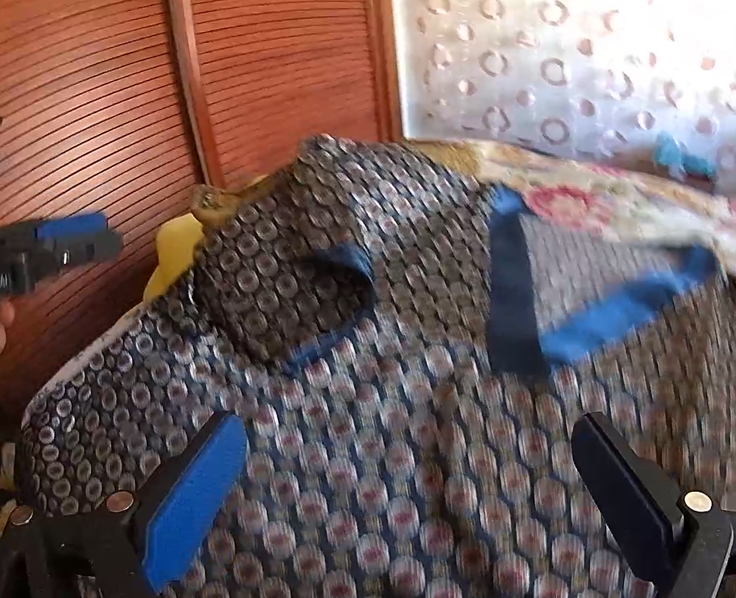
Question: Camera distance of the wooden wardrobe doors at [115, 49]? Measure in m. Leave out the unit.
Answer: 0.546

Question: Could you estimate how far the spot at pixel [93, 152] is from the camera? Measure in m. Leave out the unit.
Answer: 0.587

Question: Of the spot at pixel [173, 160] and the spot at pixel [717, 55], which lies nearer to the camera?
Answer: spot at pixel [173, 160]

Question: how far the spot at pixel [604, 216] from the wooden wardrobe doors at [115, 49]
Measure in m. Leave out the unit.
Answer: 1.024

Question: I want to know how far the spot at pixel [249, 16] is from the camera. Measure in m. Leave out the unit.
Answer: 0.709

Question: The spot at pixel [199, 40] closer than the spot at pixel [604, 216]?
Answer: Yes.

